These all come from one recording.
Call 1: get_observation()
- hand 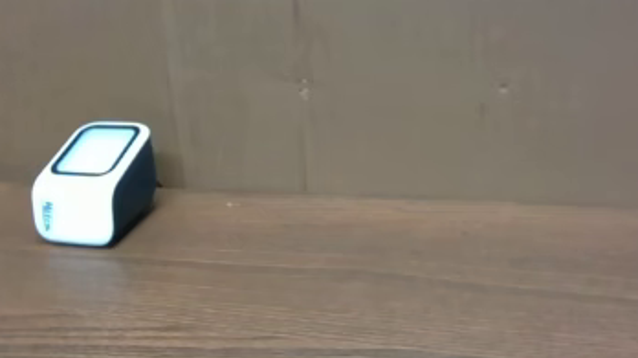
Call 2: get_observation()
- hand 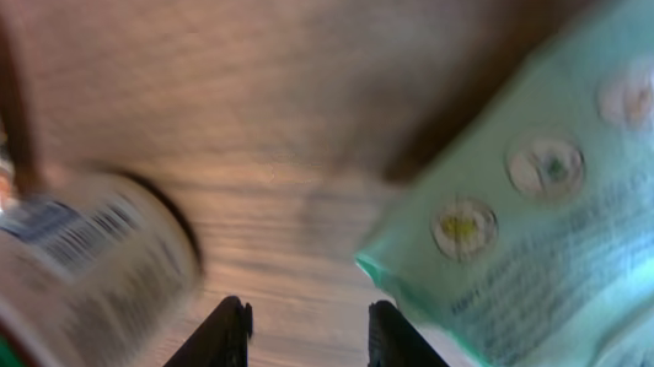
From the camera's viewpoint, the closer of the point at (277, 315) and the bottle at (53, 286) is the bottle at (53, 286).
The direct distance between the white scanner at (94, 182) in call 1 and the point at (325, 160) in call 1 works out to 238mm.
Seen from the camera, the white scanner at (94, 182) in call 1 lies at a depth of 544mm.
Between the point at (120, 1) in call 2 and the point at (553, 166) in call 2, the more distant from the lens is the point at (120, 1) in call 2.
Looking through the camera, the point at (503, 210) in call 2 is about 87mm away.
